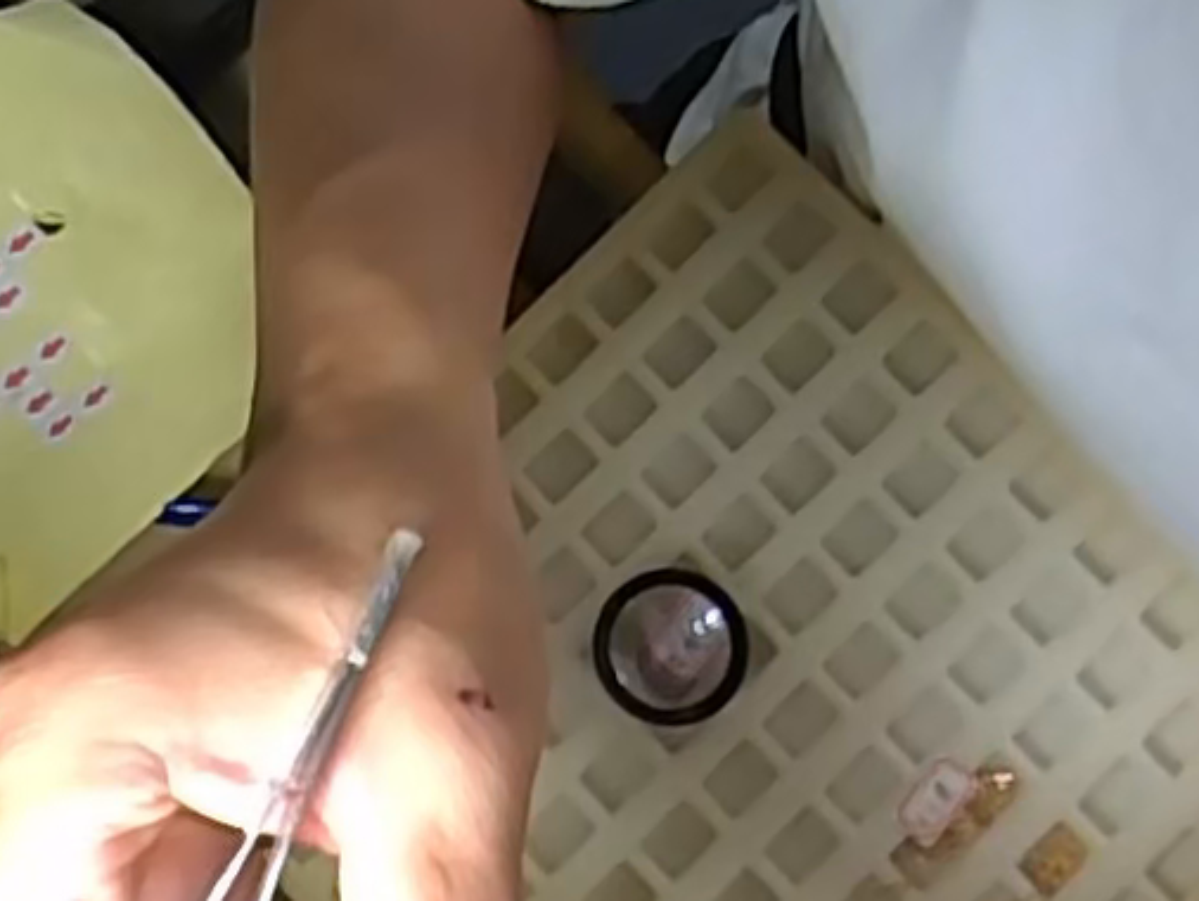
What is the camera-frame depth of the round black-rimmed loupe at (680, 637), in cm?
44.4
